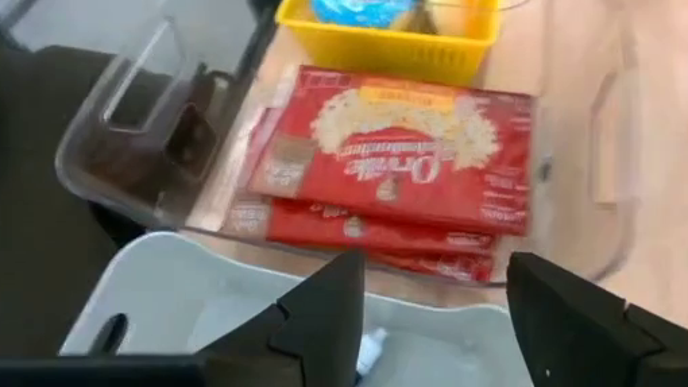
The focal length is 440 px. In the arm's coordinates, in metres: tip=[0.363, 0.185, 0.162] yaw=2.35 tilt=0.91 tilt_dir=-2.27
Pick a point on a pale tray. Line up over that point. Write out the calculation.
Pale tray: at (203, 298)
Going straight down, the gripper lands at: (444, 367)
Offset right in the picture ≈ -0.140 m
Offset up in the picture ≈ 0.037 m
Picture right, in the arm's axes = (cos(yaw), sin(yaw)) = (cos(2.35), sin(2.35)) = (-0.703, 0.711)
Picture up, in the arm's axes = (-sin(yaw), cos(yaw)) = (-0.711, -0.703)
Move = offset right × picture right + offset up × picture up = -0.140 × (-0.703, 0.711) + 0.037 × (-0.711, -0.703) = (0.072, -0.126) m
Goal = tip + move = (0.363, 0.185) + (0.072, -0.126) = (0.435, 0.059) m
Length of the move = √(0.072² + (-0.126)²) = 0.145 m
Lined up before the move (within 0.02 m)? 0.145 ≥ 0.02, so no
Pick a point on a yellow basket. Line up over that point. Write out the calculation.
Yellow basket: at (390, 61)
Going straight down, the gripper lands at: (444, 367)
Offset right in the picture ≈ -0.026 m
Offset up in the picture ≈ 0.200 m
Picture right, in the arm's axes = (cos(yaw), sin(yaw)) = (cos(2.35), sin(2.35)) = (-0.703, 0.711)
Picture up, in the arm's axes = (-sin(yaw), cos(yaw)) = (-0.711, -0.703)
Move = offset right × picture right + offset up × picture up = -0.026 × (-0.703, 0.711) + 0.200 × (-0.711, -0.703) = (-0.124, -0.159) m
Goal = tip + move = (0.363, 0.185) + (-0.124, -0.159) = (0.239, 0.026) m
Length of the move = √((-0.124)² + (-0.159)²) = 0.202 m
Lined up before the move (within 0.02 m)? 0.202 ≥ 0.02, so no
